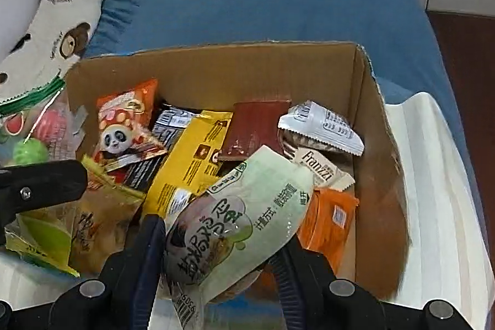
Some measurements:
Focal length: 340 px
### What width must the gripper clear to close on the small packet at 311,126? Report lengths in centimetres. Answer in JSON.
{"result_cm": 3.9}

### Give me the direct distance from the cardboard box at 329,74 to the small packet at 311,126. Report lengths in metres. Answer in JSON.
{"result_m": 0.073}

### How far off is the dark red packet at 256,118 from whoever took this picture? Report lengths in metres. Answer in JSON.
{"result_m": 0.356}

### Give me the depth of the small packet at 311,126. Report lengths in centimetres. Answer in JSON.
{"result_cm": 30.6}

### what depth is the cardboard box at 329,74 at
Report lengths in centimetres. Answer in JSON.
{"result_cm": 34.1}

